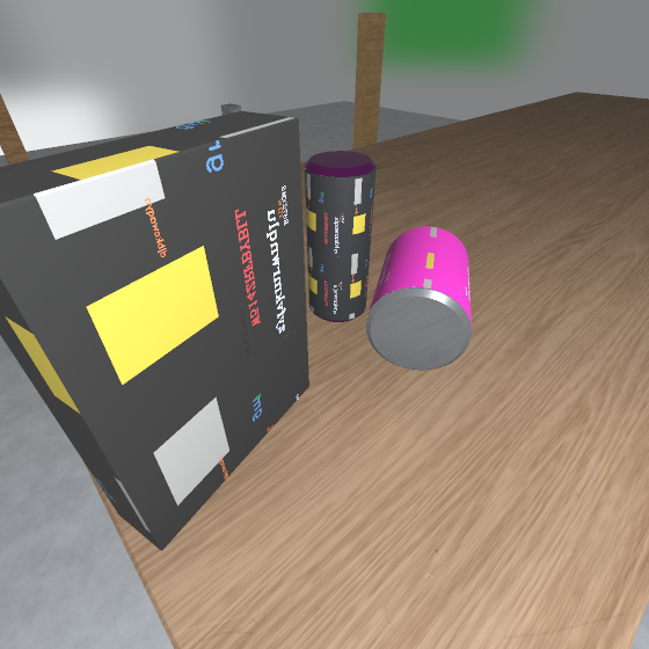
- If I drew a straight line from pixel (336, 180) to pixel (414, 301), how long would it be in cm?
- 10.0 cm
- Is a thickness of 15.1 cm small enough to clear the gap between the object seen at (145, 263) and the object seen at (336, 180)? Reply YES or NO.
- NO
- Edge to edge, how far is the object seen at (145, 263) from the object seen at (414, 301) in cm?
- 5.0 cm
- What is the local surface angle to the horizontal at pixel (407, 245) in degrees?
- 29 degrees
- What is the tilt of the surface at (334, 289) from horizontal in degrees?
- 90 degrees
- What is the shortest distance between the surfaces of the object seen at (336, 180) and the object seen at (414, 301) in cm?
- 1.0 cm
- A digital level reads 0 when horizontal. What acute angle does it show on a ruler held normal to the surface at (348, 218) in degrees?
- 0 degrees
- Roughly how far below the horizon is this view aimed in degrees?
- 38 degrees
